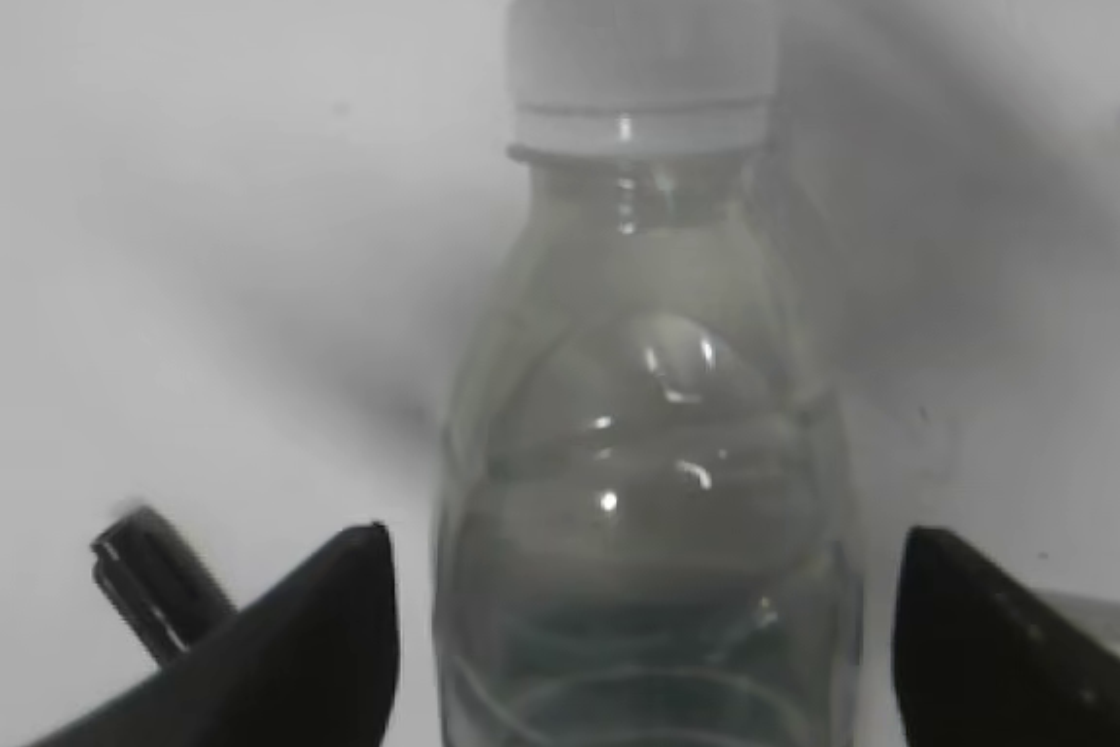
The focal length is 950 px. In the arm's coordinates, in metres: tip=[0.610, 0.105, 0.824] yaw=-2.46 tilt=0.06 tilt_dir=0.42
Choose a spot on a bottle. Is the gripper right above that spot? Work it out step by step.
Bottle: at (650, 491)
Where the gripper would land: (653, 489)
Gap right in the image ≈ -0.001 m
Gap up in the image ≈ -0.001 m
Image right, in the arm's axes = (cos(yaw), sin(yaw)) = (cos(-2.46), sin(-2.46)) = (-0.777, -0.630)
Image up, in the arm's axes = (-sin(yaw), cos(yaw)) = (0.630, -0.777)
Move = gap right · image right + gap up · image up = -0.001 · (-0.777, -0.630) + (-0.001) · (0.630, -0.777) = (0.000, 0.001) m
Target = tip + move = (0.610, 0.105) + (0.000, 0.001) = (0.610, 0.106) m
Length of the move = √(0.000² + 0.001²) = 0.001 m
Lined up (within 0.02 m)? 0.001 < 0.02, so yes
